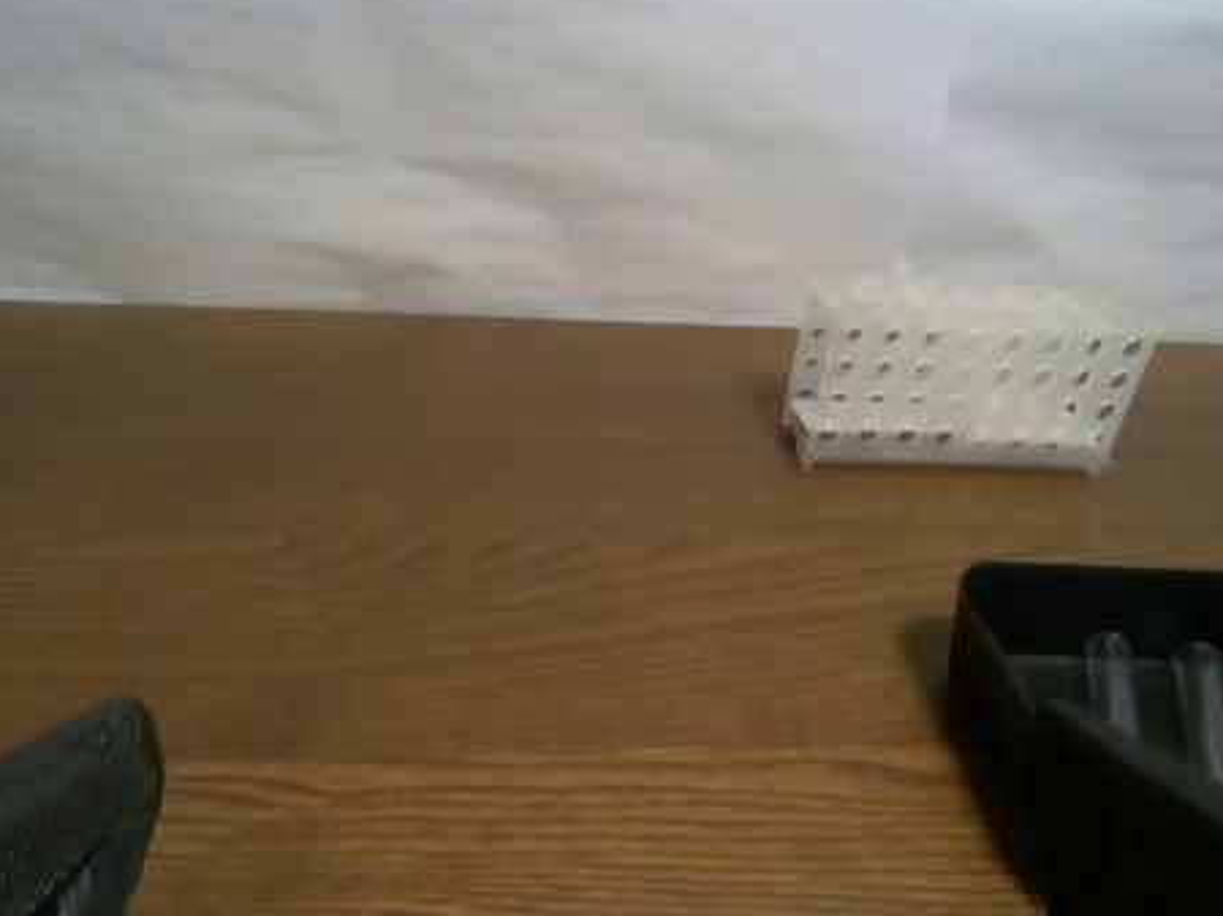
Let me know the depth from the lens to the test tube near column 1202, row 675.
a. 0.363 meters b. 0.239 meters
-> a. 0.363 meters
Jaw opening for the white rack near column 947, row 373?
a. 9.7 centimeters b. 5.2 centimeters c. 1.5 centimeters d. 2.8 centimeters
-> a. 9.7 centimeters
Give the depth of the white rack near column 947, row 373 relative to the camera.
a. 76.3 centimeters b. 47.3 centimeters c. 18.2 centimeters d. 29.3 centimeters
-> b. 47.3 centimeters
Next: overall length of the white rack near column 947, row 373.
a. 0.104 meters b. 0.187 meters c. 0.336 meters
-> b. 0.187 meters
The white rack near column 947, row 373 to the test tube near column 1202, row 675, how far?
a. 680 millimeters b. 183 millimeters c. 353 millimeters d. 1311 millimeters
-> b. 183 millimeters
